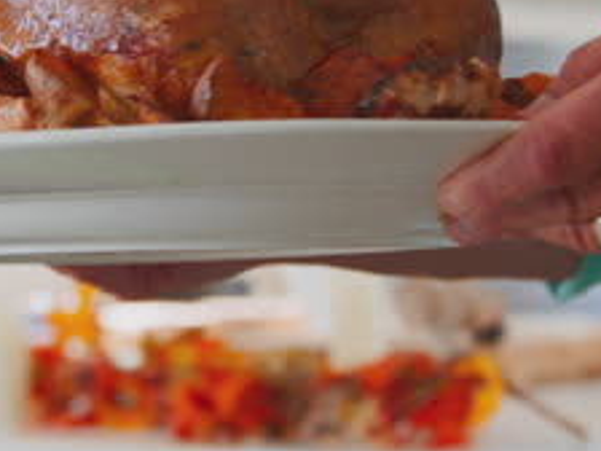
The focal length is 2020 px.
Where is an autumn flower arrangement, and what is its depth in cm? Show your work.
Location: (256, 393)
Endpoints: (36, 377), (497, 404)
Apparent size = sqrt((497 - 36)^2 + (404 - 377)^2) = 462 px
Actual size ≈ 48.7 cm
Distance = focal length * actual size / apparent size = 2020 * 48.7 / 462 = 212.9 cm
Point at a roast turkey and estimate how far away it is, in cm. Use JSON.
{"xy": [189, 17], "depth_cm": 104.1}
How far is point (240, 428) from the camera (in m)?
2.131
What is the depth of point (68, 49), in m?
1.061
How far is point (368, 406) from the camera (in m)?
2.070
